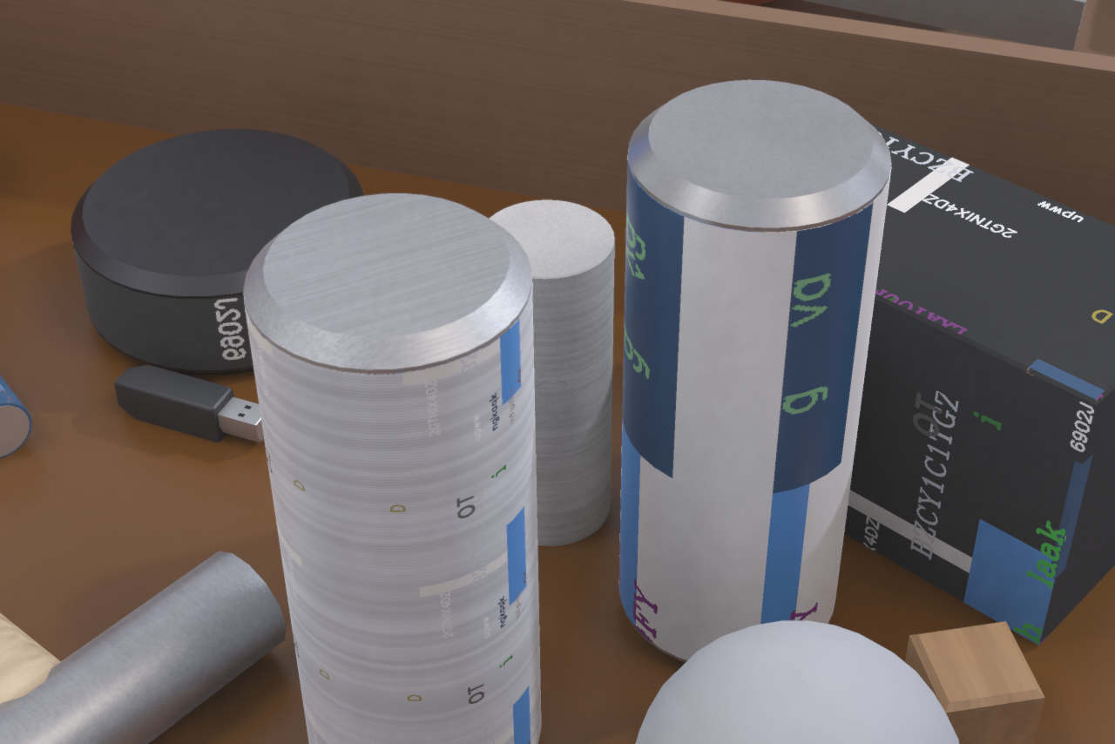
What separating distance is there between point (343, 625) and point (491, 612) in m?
0.03

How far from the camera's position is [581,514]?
0.46 meters

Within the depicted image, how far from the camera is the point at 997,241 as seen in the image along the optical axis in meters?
0.43

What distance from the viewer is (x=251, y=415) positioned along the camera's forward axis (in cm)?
48.6

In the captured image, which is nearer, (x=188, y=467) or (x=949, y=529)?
(x=949, y=529)

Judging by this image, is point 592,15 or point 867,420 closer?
point 867,420

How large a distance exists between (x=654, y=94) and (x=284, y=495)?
0.804ft

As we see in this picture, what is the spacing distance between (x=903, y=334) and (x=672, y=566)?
0.247ft

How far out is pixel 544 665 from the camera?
42.9 centimetres

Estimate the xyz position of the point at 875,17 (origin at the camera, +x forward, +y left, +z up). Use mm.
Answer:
(672, -119, 132)

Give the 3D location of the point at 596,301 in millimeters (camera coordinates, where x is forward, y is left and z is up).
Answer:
(417, -9, 16)

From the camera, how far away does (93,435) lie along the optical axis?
496mm

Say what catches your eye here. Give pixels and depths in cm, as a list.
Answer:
- cube (980, 682): 39.4 cm
- plug (186, 404): 48.7 cm

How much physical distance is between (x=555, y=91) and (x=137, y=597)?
209 mm

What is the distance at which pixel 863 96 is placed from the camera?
52.6 cm

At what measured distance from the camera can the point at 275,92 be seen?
593 millimetres

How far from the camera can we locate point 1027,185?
527mm

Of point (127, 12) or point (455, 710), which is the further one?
point (127, 12)
